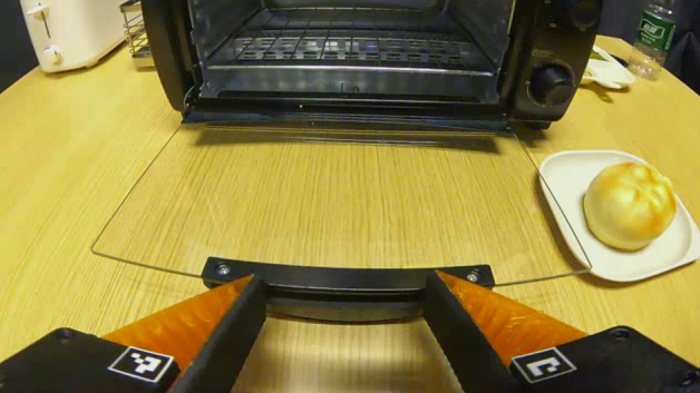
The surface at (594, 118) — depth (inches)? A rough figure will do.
12 in.
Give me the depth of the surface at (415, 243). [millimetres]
210 mm.
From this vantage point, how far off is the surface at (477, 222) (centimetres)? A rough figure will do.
22 cm.
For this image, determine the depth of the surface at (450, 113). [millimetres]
252 mm.
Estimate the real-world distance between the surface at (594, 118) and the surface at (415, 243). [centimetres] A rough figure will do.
26 cm.
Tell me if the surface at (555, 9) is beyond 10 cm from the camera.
Yes.
